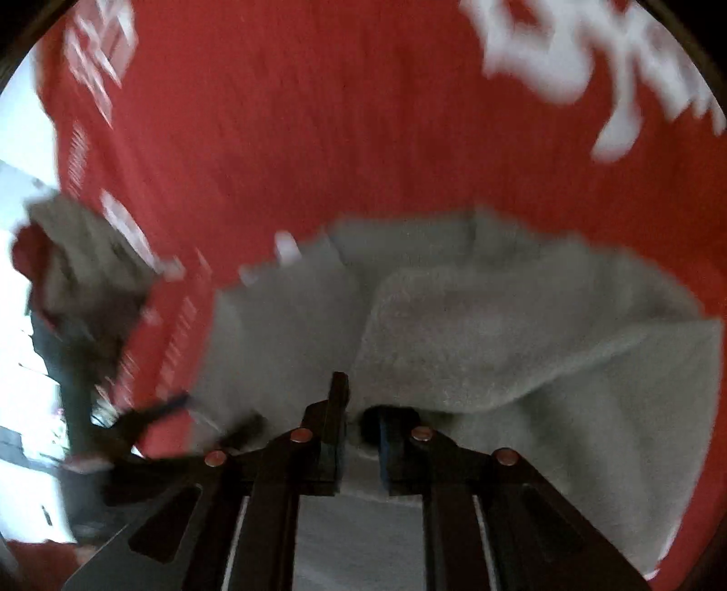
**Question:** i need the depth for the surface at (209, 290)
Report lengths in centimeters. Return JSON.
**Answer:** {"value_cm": 36.8}

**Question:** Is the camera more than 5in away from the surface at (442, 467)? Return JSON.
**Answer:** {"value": false}

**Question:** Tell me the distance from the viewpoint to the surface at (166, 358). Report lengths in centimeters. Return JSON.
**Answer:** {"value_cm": 39.7}

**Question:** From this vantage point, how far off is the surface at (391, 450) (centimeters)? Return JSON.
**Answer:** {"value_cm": 7.4}

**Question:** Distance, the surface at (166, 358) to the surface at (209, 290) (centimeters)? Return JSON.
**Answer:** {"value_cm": 16.5}

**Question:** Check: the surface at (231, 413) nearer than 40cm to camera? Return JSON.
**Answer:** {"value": true}

